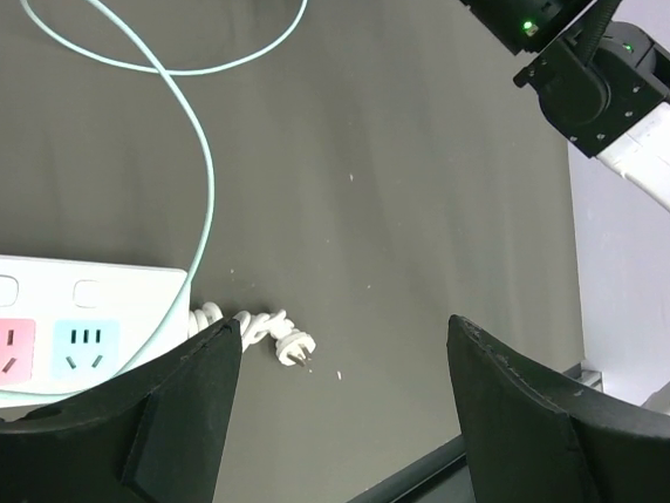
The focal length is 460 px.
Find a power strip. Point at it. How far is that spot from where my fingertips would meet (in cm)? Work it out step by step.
Where the fingertips would meet: pixel (342, 328), depth ≈ 14.9 cm
Power strip: pixel (48, 326), depth ≈ 24.6 cm
Forward = object depth - fingertip depth = 24.6 - 14.9 = 9.7 cm
Right of the fingertips ≈ -15.9 cm
Down from the fingertips ≈ 1.2 cm
Straight-line distance = sqrt(forward^2 + right^2 + down^2) = sqrt(9.7^2 + (-15.9)^2 + 1.2^2) = 18.7 cm
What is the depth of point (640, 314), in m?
0.776
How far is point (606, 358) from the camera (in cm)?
82.4
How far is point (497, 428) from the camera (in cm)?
10.0
